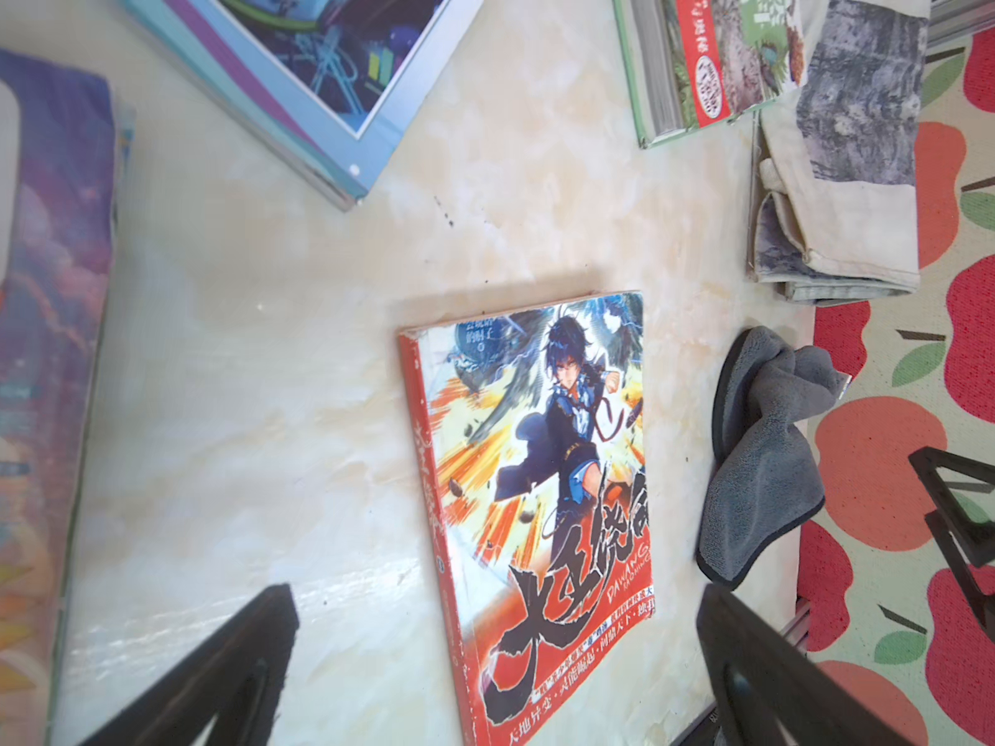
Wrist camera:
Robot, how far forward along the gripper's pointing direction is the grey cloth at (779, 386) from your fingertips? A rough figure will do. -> 26 centimetres in the pointing direction.
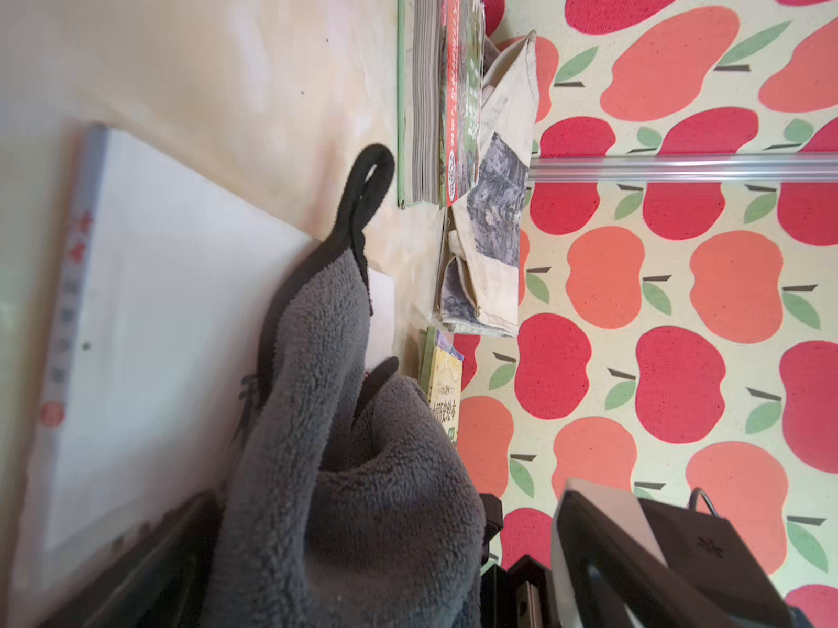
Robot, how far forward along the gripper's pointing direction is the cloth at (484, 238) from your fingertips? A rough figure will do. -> 42 centimetres in the pointing direction.
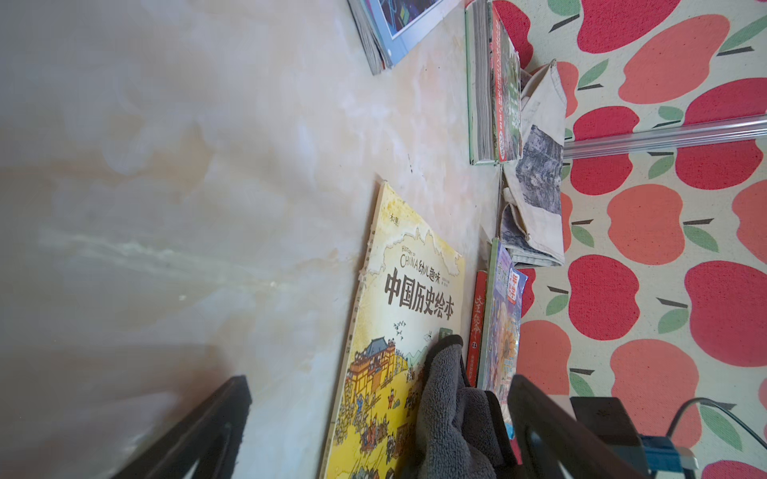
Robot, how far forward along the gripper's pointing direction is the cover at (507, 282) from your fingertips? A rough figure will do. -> 30 centimetres in the pointing direction.
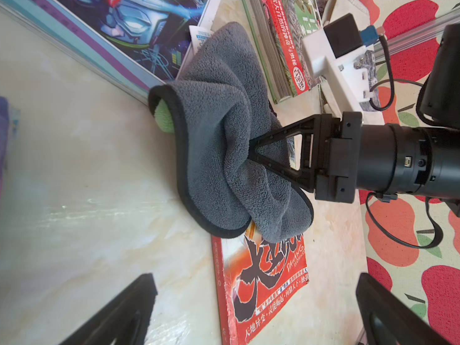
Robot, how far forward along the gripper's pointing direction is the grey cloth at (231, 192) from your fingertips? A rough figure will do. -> 10 centimetres in the pointing direction.
